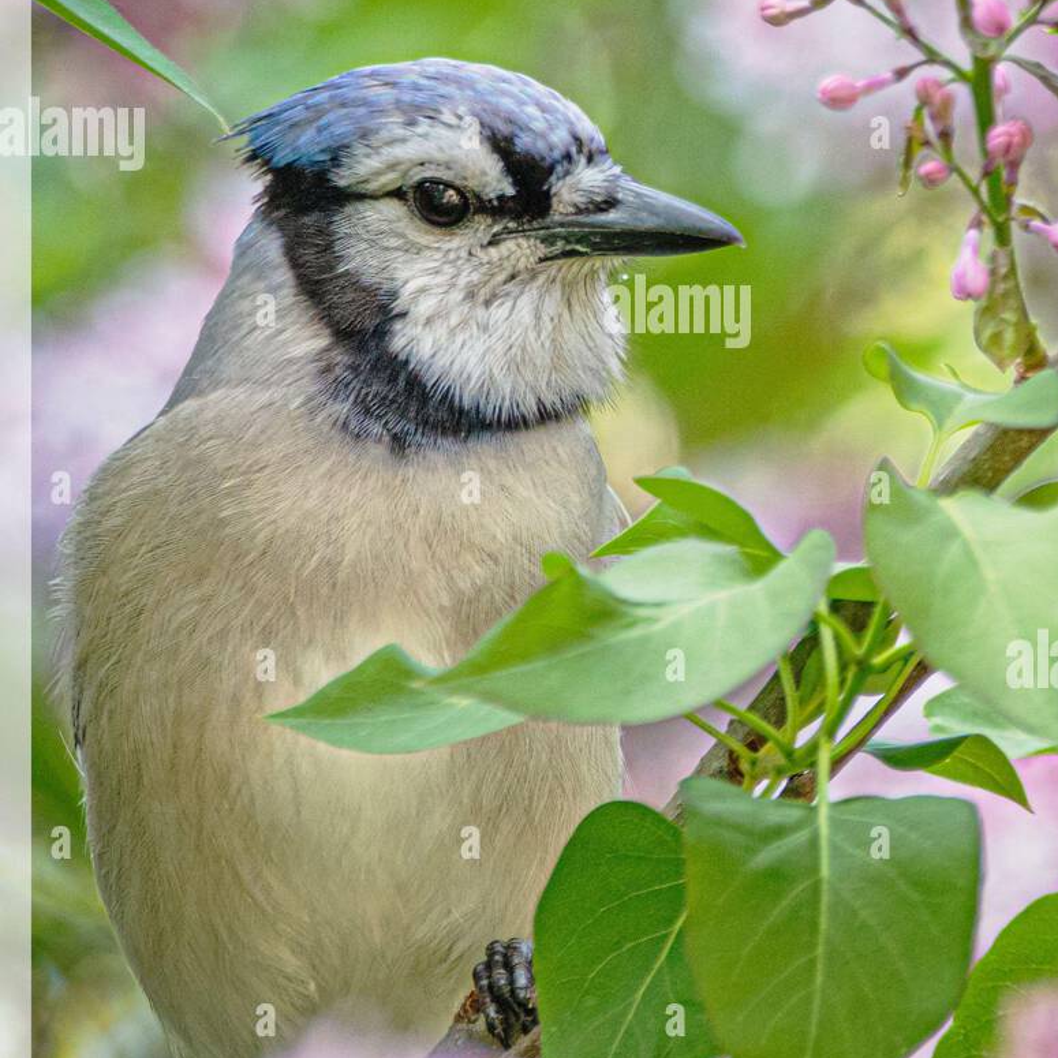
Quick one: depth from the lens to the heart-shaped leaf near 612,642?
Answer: about 308 mm
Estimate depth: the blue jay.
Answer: about 431 mm
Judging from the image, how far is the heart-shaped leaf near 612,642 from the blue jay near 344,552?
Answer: about 130 mm
